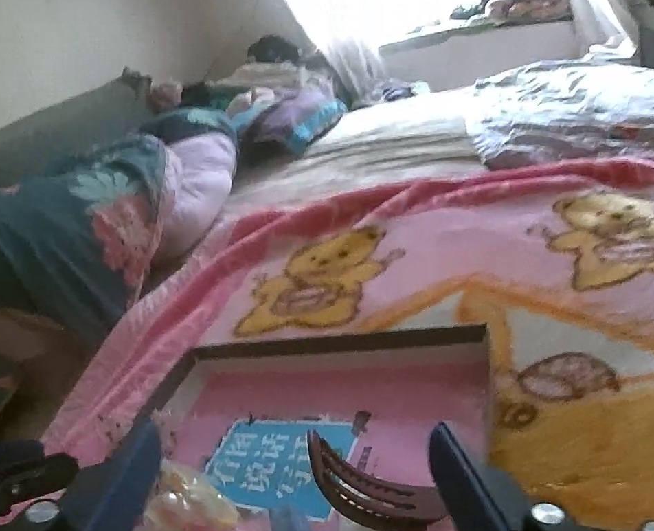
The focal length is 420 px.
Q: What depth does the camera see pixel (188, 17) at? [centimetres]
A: 252.7
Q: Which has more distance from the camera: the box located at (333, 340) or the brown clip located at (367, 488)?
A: box
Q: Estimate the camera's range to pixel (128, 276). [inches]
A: 22.5
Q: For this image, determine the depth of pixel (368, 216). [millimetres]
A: 615
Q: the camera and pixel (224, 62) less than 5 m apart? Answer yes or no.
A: yes
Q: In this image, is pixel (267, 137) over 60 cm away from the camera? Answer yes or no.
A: yes
